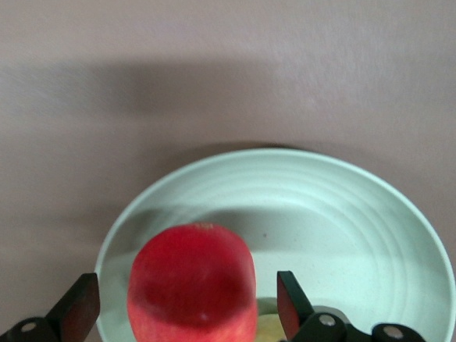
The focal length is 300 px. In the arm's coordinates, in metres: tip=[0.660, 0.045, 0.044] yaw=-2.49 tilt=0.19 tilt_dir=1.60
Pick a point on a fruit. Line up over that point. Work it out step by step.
Fruit: pixel (193, 289)
Going straight down, the gripper lands at: (188, 279)
Error right in the image ≈ 0.004 m
Error up in the image ≈ 0.006 m (measured parallel to the ground, though from here the point appears below the landing spot)
Image right, in the arm's axes = (cos(yaw), sin(yaw)) = (cos(-2.49), sin(-2.49)) = (-0.795, -0.606)
Image up, in the arm's axes = (-sin(yaw), cos(yaw)) = (0.606, -0.795)
Move = error right · image right + error up · image up = 0.004 · (-0.795, -0.606) + 0.006 · (0.606, -0.795) = (0.000, -0.007) m
Goal = tip + move = (0.660, 0.045) + (0.000, -0.007) = (0.660, 0.038) m
Length of the move = √(0.000² + (-0.007)²) = 0.007 m
Lined up to begin with (within 0.02 m)? 0.007 < 0.02, so yes
